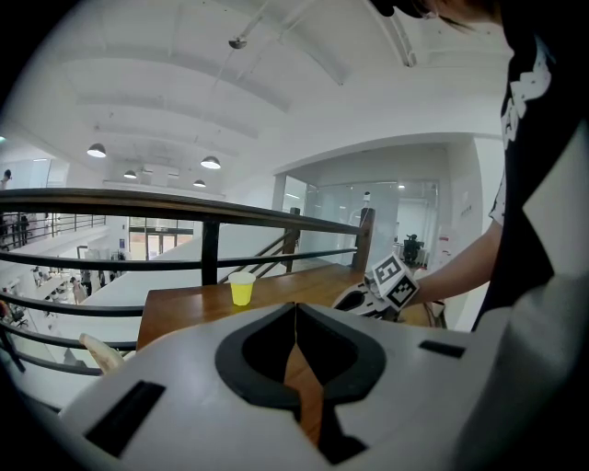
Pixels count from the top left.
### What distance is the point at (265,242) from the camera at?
2399 mm

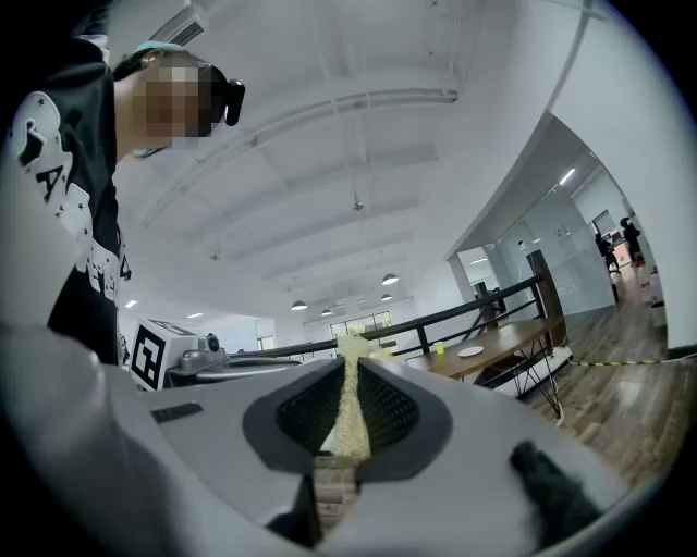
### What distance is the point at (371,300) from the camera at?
6946 mm

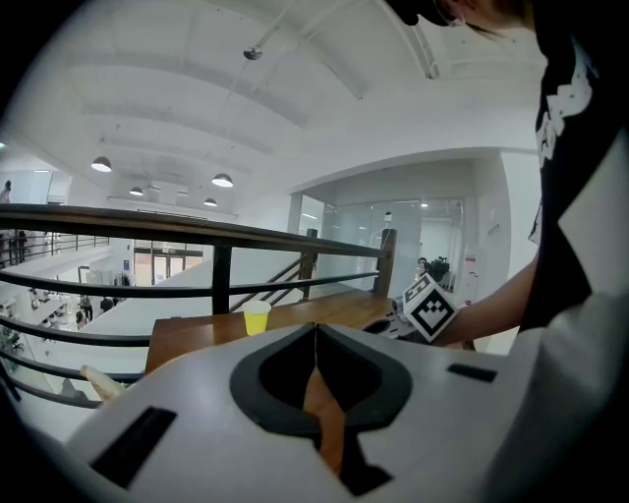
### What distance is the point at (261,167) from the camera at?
4327 mm

